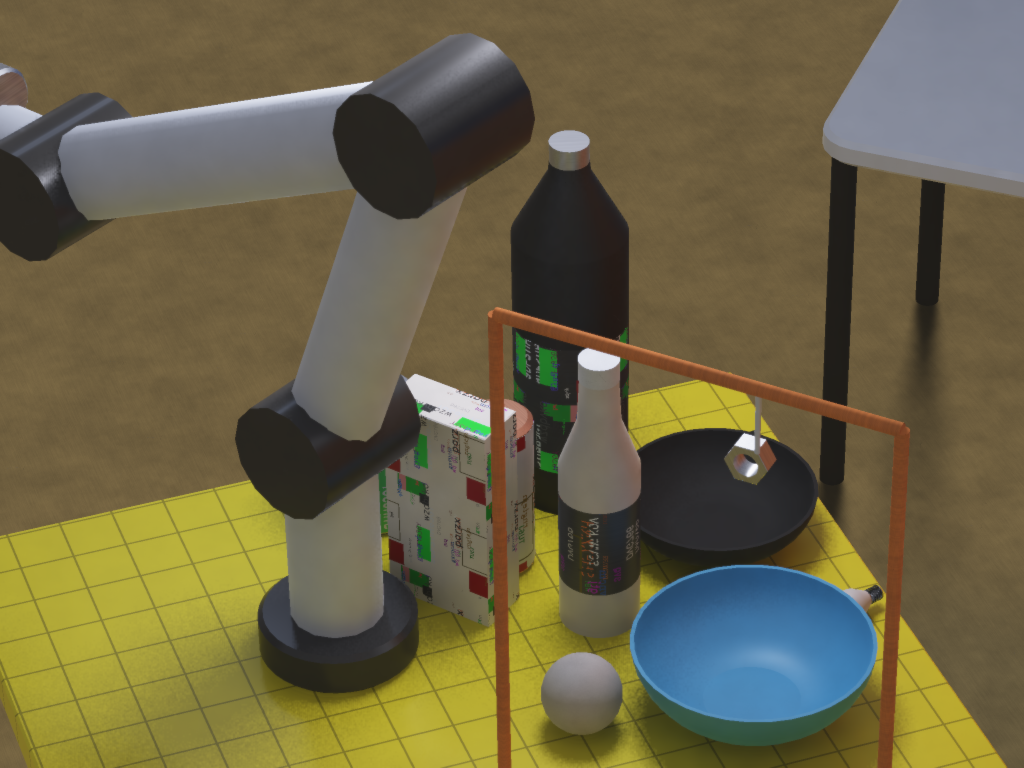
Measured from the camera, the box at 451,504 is 2.88 meters away.
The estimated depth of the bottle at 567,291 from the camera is 2.91 meters.
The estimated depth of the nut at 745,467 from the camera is 2.44 meters.
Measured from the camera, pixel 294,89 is 5.19 meters away.
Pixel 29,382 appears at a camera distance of 4.66 meters.
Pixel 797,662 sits 2.88 meters from the camera.
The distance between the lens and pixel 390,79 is 2.53 meters.
